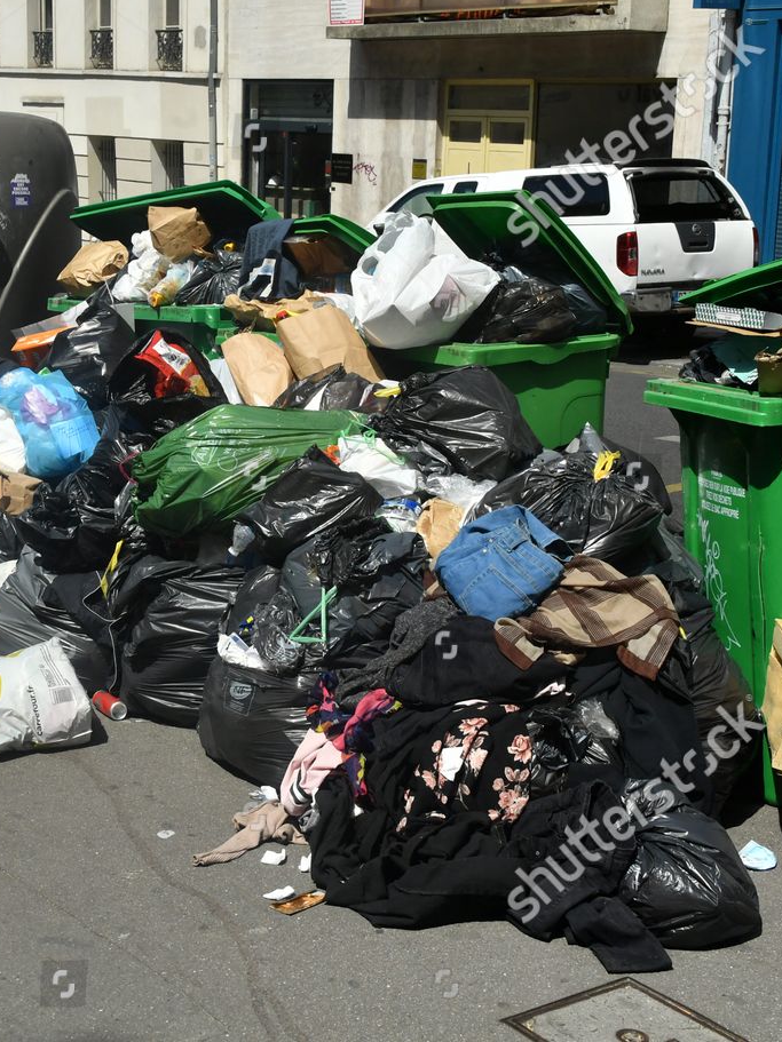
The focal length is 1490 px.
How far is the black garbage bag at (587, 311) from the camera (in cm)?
639.1
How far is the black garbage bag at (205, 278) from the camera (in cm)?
729.3
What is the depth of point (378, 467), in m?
5.40
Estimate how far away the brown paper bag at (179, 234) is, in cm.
748.0
